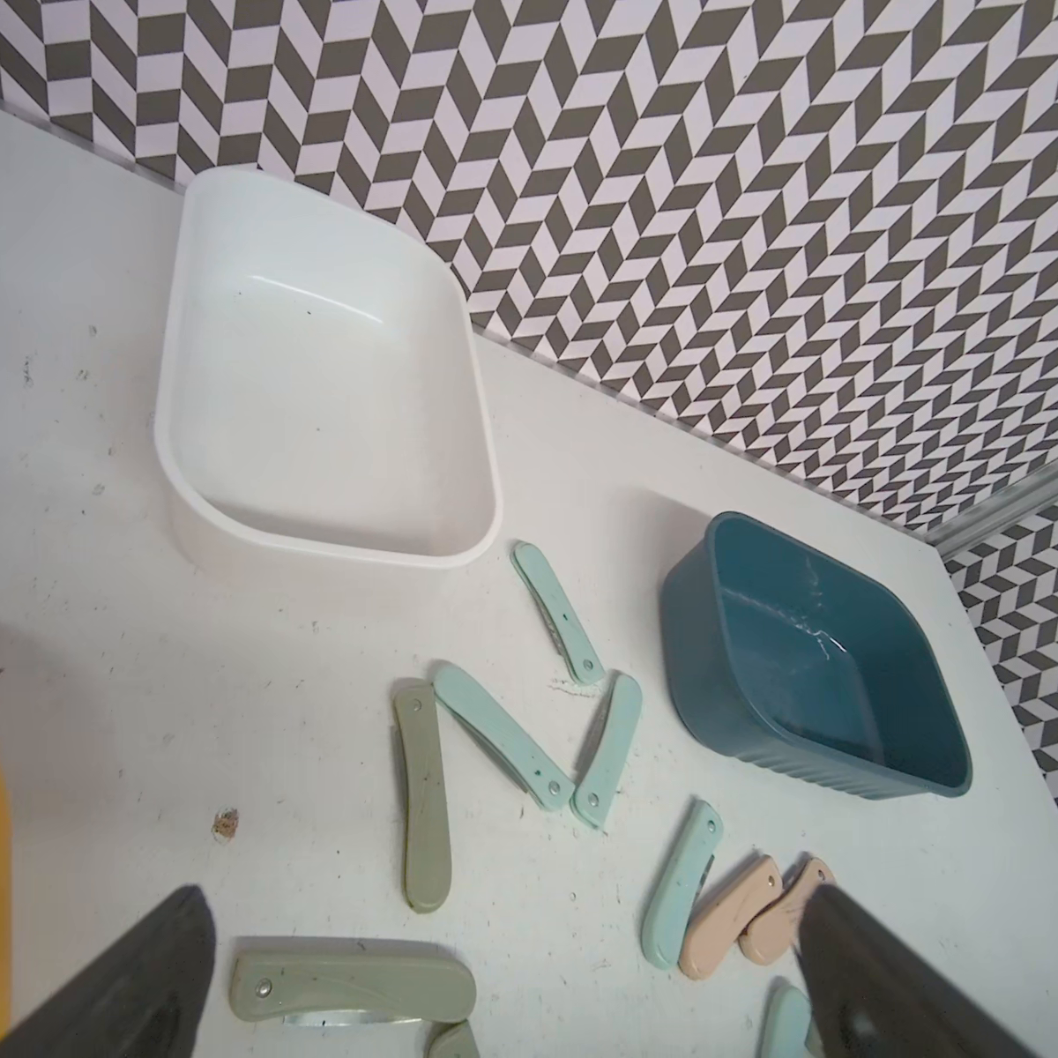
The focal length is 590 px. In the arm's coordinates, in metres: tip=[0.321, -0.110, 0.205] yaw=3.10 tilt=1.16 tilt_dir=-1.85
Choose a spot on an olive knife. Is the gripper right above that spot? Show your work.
Olive knife: pixel (352, 985)
Where the gripper would land: (250, 976)
Offset right in the picture ≈ 0.040 m
Offset up in the picture ≈ -0.001 m
Picture right, in the arm's axes = (cos(yaw), sin(yaw)) = (cos(3.10), sin(3.10)) = (-0.999, 0.042)
Picture up, in the arm's axes = (-sin(yaw), cos(yaw)) = (-0.042, -0.999)
Move = offset right · picture right + offset up · picture up = 0.040 · (-0.999, 0.042) + (-0.001) · (-0.042, -0.999) = (-0.040, 0.003) m
Target = tip + move = (0.321, -0.110) + (-0.040, 0.003) = (0.281, -0.107) m
Distance to move = √((-0.040)² + 0.003²) = 0.040 m
Lined up (within 0.02 m)? 0.040 ≥ 0.02, so no
